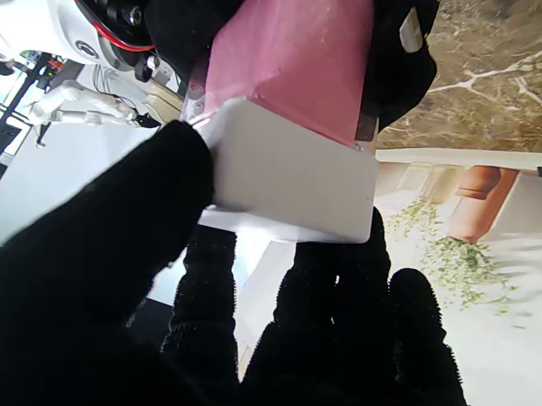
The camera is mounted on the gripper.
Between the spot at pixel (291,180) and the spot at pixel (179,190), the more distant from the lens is the spot at pixel (291,180).
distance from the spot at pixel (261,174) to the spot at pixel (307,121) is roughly 24 mm
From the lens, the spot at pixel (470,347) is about 547 mm away.
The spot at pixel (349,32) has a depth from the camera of 114 mm.
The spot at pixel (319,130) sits 109 mm from the camera.
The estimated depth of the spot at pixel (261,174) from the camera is 97 mm.
